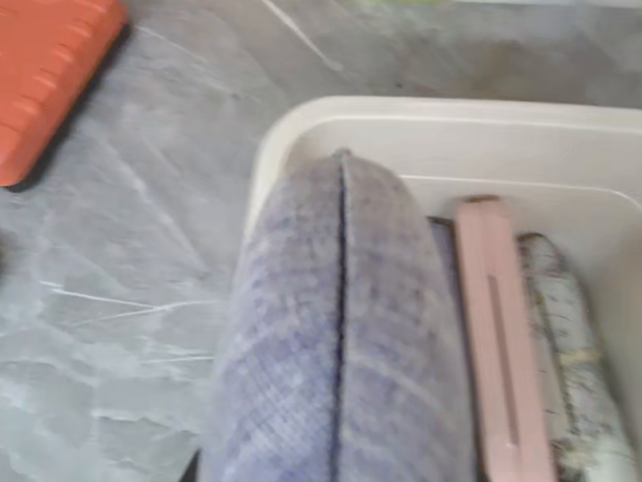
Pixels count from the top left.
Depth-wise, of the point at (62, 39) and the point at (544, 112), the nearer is the point at (544, 112).
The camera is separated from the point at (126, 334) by 415mm.
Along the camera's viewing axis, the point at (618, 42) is 493mm out.
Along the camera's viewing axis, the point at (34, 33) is 437mm out.
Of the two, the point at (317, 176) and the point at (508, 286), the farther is the point at (508, 286).
